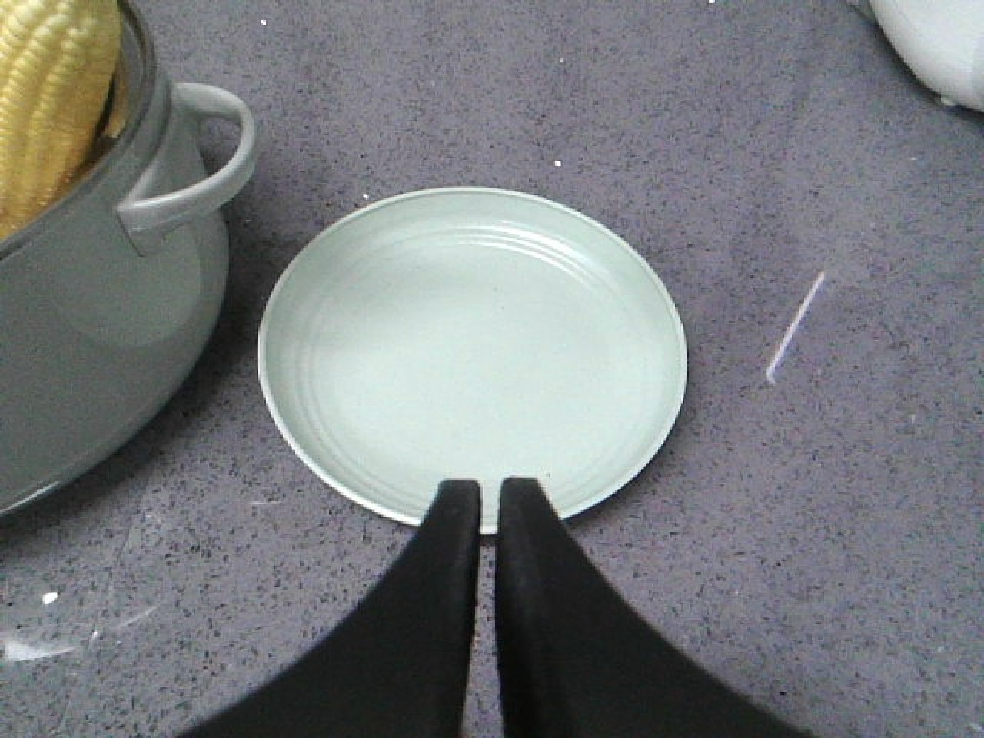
Query: Looking at this frame, how far are the fingertips from the cream plate @ x=463, y=331?
Result: 265 millimetres
Query: The pot @ x=114, y=280 left of the gripper? Answer yes or no.
Result: yes
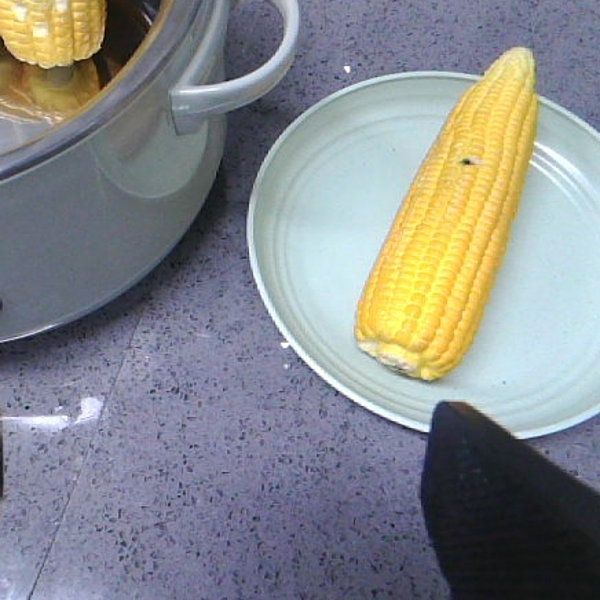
Query: Looking at this frame, how far are the fingertips from the green plate @ x=567, y=340?
Result: 255 millimetres
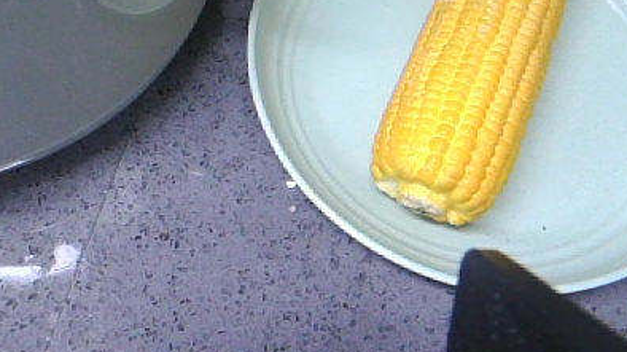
Query: Looking at this frame, how far are the fingertips from the green plate @ x=619, y=171?
Result: 258 millimetres
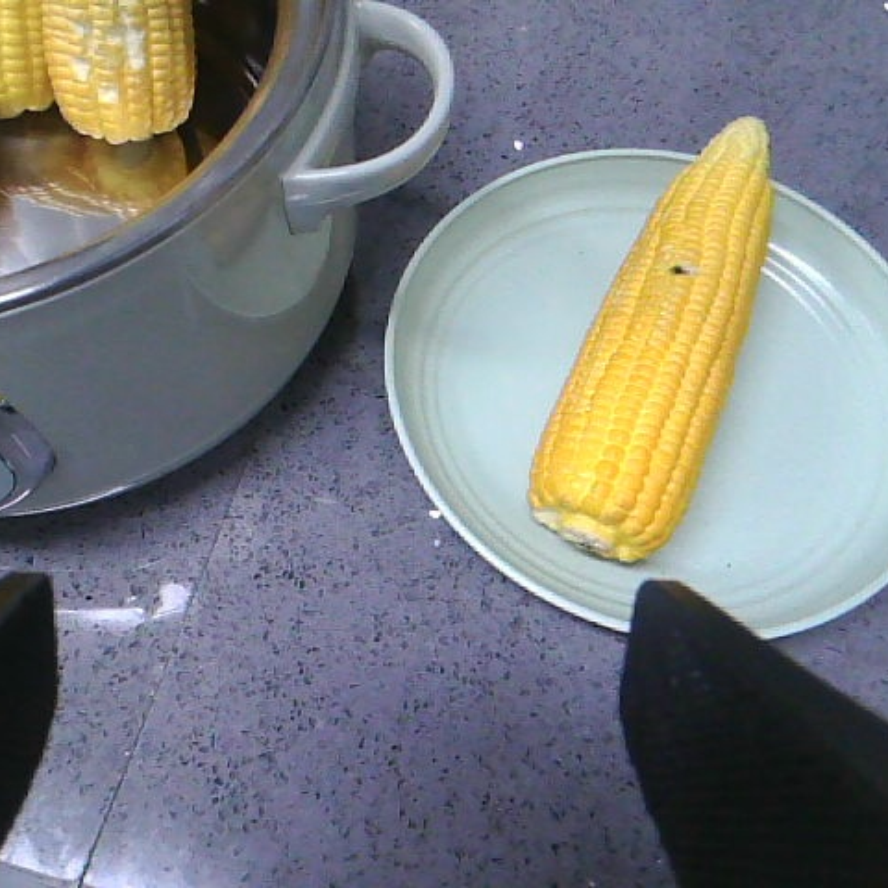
Query: Looking at this frame, how far are the fingertips from the pot @ x=39, y=369?
Result: 148 millimetres
